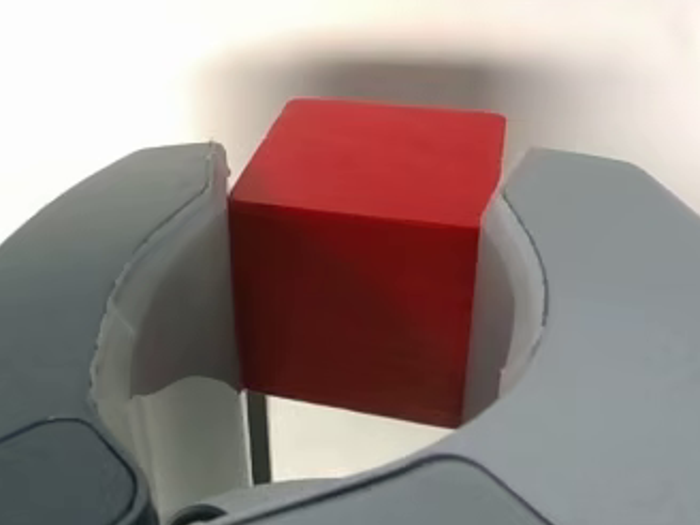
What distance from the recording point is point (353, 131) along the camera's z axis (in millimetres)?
139

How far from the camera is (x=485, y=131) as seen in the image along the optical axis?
0.141 m

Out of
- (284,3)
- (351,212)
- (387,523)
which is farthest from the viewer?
(284,3)

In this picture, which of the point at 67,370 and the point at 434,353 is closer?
the point at 67,370

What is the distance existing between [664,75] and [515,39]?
0.116 ft

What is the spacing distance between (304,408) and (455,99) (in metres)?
0.116

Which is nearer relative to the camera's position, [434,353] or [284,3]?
[434,353]

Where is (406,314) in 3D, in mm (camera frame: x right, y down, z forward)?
(8, 7, 124)

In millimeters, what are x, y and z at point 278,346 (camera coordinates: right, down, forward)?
(-11, 13, 131)

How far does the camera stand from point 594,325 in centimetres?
8.2

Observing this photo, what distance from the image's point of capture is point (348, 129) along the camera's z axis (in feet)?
0.459

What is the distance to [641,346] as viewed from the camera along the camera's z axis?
0.261 feet

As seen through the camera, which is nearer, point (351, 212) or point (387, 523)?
point (387, 523)

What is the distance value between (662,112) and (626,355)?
144 millimetres

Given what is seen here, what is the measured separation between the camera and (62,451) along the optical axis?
72 mm

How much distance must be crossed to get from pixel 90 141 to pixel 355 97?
0.239 ft

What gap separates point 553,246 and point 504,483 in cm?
3.3

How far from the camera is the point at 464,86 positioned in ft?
0.677

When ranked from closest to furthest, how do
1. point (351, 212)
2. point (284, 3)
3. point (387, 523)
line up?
point (387, 523)
point (351, 212)
point (284, 3)

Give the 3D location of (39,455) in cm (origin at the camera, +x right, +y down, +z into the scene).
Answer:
(-2.8, 1.7, 7.2)

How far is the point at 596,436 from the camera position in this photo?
7.1 centimetres

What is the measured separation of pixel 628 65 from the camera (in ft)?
0.660
